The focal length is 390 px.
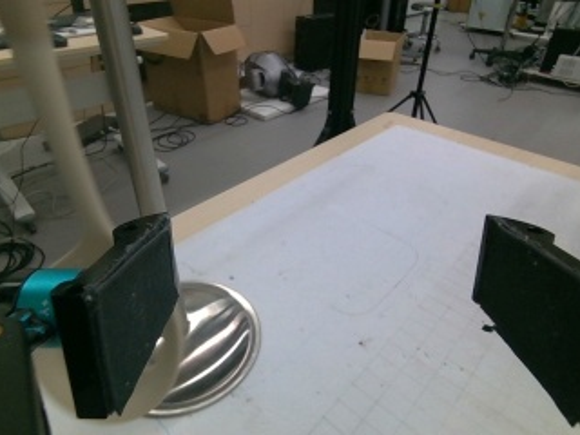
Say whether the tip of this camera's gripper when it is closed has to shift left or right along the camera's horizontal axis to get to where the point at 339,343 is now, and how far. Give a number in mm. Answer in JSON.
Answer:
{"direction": "right", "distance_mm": 38}

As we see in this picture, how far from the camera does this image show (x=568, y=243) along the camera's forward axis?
493 millimetres

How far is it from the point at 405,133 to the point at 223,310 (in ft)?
1.757

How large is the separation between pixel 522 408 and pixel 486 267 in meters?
0.297

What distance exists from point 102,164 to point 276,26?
6.474 feet

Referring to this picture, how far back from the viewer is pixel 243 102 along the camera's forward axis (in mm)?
2625

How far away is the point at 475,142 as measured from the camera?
2.439ft

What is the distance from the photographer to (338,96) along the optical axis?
160.4cm

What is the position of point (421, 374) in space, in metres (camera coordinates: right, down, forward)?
(0.114, 0.136, 0.341)

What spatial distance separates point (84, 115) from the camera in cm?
228.7

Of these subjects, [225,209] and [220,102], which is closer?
[225,209]

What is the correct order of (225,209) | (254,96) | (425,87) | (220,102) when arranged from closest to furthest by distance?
(225,209) < (220,102) < (254,96) < (425,87)

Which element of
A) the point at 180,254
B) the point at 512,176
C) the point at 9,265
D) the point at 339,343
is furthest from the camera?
the point at 9,265

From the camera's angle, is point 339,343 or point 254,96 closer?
point 339,343

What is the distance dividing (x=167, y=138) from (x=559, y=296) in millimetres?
2335

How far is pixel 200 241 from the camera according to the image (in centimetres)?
48.1

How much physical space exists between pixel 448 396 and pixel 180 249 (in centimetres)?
31.8

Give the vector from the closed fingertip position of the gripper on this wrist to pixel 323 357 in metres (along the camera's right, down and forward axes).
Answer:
(0.021, 0.118, 0.239)

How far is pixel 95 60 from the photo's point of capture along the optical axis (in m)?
1.841

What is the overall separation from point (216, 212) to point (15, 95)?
1.579 m

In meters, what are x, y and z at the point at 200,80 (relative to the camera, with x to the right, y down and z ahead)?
(-0.513, -0.782, 2.240)

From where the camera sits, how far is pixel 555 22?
10.900 ft

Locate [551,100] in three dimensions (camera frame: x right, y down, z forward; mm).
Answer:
(1947, -870, 2919)

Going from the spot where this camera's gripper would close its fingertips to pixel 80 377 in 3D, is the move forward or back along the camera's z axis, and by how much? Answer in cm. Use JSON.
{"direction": "back", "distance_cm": 5.2}

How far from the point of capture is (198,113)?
2403 mm

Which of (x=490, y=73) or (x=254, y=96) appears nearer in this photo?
(x=254, y=96)

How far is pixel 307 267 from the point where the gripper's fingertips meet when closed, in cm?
33.7
